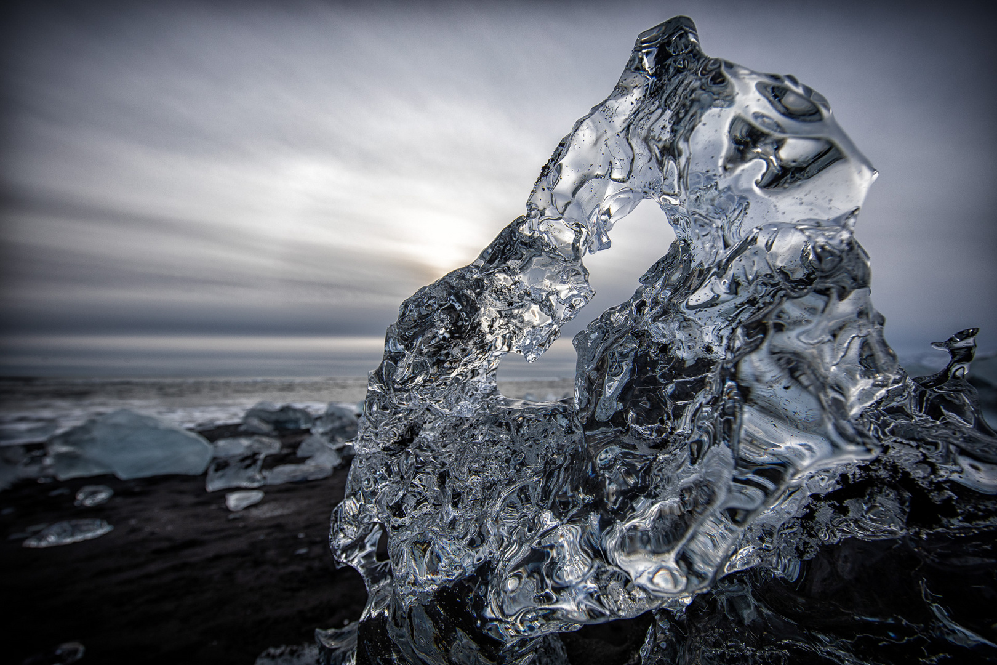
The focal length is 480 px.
Pixel [580, 555] lies at a distance from the small ice fragment at [127, 449] of about 3329 mm.
The vector from pixel [783, 422] to pixel [770, 396] has a length of 60 mm.
In this image, the depth of the small ice fragment at [127, 449] is roughly 3138 mm.
From the viewpoint of this photo, pixel [783, 422] is 1034 mm away.
The camera is separated from pixel [739, 448] by 1033 mm.
